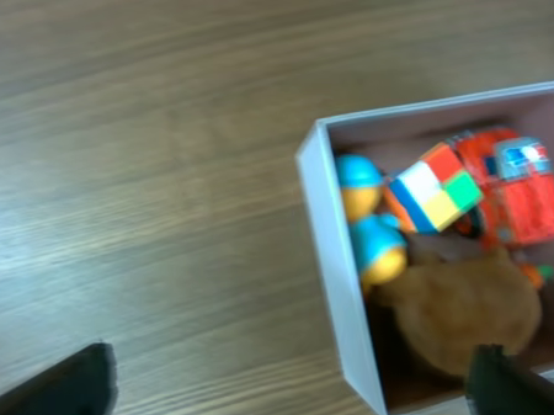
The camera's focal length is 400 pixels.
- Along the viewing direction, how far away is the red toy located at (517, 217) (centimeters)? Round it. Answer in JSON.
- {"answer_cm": 29}
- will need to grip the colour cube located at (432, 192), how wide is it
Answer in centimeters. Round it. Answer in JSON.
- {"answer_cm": 6}
